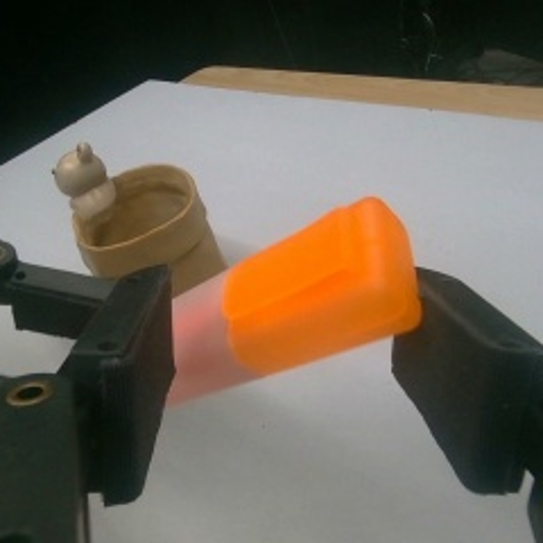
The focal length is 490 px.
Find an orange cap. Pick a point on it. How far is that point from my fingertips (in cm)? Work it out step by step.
Where the fingertips would meet: pixel (270, 300), depth: about 11.2 cm
Orange cap: pixel (322, 292), depth: about 8.1 cm
Ahead = object depth - fingertip depth = 8.1 - 11.2 = -3.1 cm
Right of the fingertips: about 0.6 cm
Down from the fingertips: about -0.3 cm
Straight-line distance = sqrt(ahead^2 + right^2 + down^2) = sqrt((-3.1)^2 + 0.6^2 + (-0.3)^2) = 3.2 cm
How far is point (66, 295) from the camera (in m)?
0.137
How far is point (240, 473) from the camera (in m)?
0.210
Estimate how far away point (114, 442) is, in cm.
6.9
